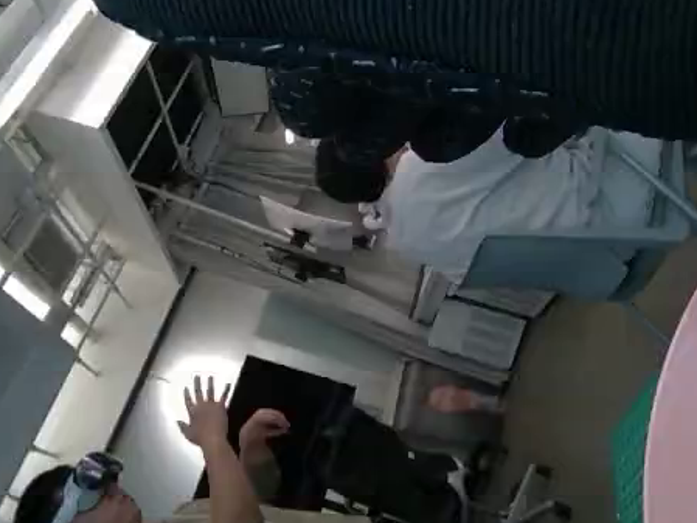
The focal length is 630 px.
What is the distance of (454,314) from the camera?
3.957 m

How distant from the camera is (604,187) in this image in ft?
4.260

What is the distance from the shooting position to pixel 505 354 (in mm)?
3913

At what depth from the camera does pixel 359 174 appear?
5.102 ft

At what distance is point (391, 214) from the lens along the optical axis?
146.4 centimetres

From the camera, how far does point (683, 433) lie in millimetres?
306
